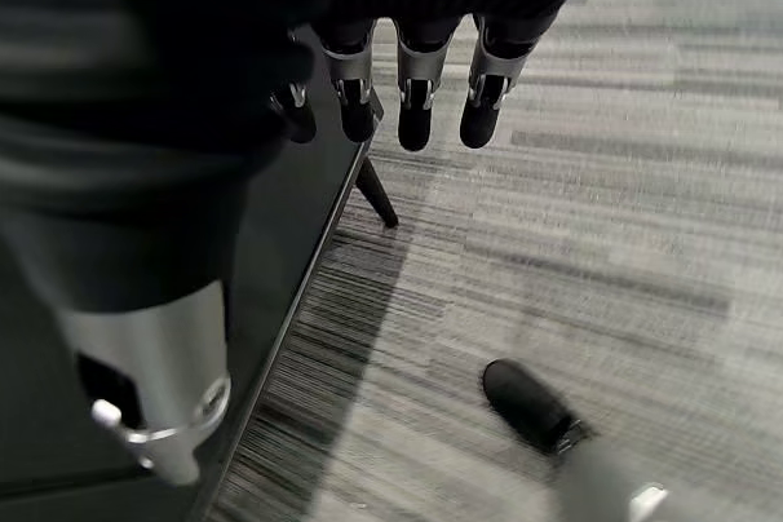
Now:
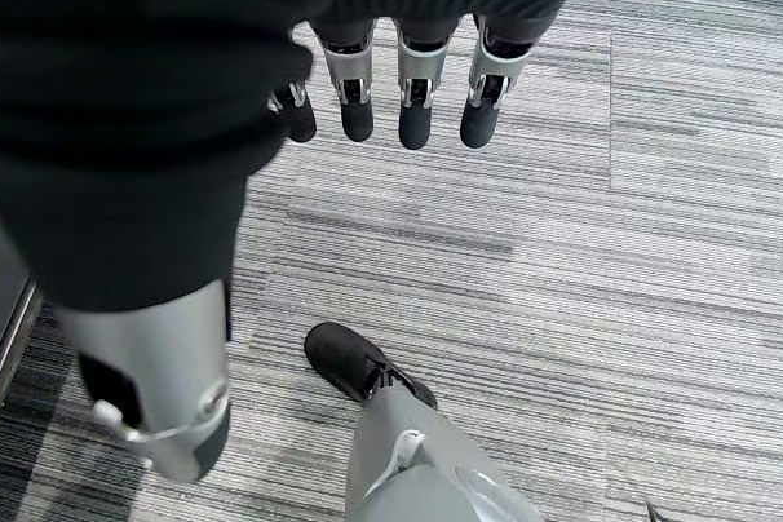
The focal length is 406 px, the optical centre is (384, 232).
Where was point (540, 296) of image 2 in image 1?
[768, 363]
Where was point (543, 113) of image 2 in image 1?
[764, 150]
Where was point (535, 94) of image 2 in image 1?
[753, 130]
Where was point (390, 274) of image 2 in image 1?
[575, 317]
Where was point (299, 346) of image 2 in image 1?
[476, 379]
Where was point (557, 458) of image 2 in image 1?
out of view
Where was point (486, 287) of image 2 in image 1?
[695, 345]
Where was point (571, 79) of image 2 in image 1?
out of view
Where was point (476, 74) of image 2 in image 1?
on the gripper
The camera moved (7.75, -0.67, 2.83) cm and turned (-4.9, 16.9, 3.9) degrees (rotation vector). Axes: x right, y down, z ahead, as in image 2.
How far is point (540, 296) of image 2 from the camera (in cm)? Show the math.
Same point in image 1: (768, 363)
Lens distortion: small
Corrected for the turn = (768, 363) rotated by (4.9, -16.9, -3.9) degrees = (587, 287)
Disparity in x = 587 - 540 = 47 px
Pixels from centre = 587 - 384 = 203 px
Depth = (focal length * move right - pixels from centre * move ahead) / disparity = (406 * 7.75 - 203 * 2.83) / 47 = (3146.5 - 574.49) / 47 = 2572.01 / 47 = 54.7 cm
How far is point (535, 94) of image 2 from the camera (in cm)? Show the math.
Same point in image 1: (753, 130)
Lens distortion: small
Corrected for the turn = (753, 130) rotated by (4.9, -16.9, -3.9) degrees = (575, 97)
Disparity in x = 575 - 535 = 40 px
Pixels from centre = 575 - 384 = 191 px
Depth = (focal length * move right - pixels from centre * move ahead) / disparity = (406 * 7.75 - 191 * 2.83) / 40 = (3146.5 - 540.53) / 40 = 2605.97 / 40 = 65.1 cm
